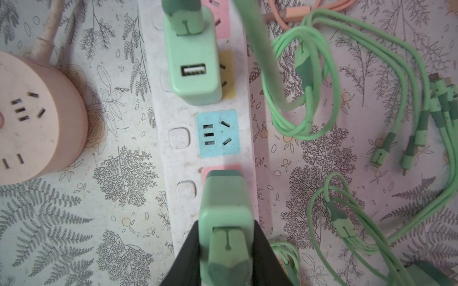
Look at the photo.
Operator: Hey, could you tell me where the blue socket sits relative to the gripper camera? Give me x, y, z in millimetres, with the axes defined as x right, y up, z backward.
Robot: (-7, 4, -130)
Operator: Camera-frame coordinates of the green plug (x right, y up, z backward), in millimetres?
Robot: (-1, -26, -75)
